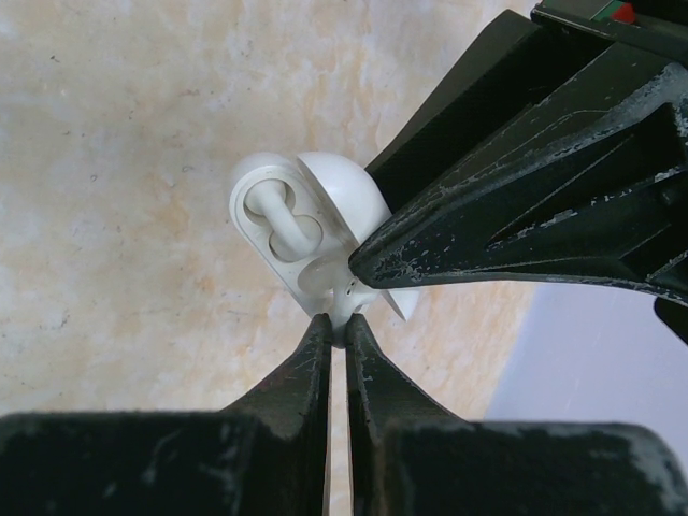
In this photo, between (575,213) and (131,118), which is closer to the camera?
(575,213)

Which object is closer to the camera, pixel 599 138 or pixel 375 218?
pixel 599 138

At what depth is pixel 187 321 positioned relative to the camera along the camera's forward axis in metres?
0.285

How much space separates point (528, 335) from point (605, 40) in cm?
61.8

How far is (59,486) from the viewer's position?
31mm

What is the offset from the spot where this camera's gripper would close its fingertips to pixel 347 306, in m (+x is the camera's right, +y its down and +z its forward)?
(0.002, -0.007, -0.009)

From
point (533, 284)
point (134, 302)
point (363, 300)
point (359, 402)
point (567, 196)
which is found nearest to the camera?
point (359, 402)

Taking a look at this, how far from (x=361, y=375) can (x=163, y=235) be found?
196mm

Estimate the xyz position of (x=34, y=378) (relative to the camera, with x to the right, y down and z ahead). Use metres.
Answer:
(-0.157, 0.062, 0.237)

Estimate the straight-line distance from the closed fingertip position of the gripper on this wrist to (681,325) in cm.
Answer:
14.6

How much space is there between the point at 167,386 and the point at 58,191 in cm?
13.6

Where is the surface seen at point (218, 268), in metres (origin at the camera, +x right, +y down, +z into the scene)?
(-0.077, 0.006, 0.287)

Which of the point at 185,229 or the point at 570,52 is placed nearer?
the point at 570,52

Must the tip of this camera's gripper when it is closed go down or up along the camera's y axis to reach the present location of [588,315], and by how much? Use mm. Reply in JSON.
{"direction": "down", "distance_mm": 56}

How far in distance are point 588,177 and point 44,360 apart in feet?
0.843

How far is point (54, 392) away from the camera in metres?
0.246

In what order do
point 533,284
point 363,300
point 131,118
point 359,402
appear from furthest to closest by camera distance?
point 533,284, point 131,118, point 363,300, point 359,402

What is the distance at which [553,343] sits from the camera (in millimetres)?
641

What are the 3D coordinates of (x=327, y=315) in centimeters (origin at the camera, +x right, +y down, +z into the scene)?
(-0.5, 1.7, 13.8)

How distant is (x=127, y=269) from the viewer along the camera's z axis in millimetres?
249

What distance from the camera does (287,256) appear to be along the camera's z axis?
5.33 inches

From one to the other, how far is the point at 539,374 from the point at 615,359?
0.337ft

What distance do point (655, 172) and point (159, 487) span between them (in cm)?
11.8

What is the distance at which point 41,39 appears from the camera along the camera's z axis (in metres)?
0.193

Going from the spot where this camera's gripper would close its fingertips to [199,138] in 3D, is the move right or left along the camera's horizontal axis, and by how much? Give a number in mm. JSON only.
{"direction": "left", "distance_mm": 77}

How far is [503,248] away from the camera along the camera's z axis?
0.402ft

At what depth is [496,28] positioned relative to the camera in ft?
0.449
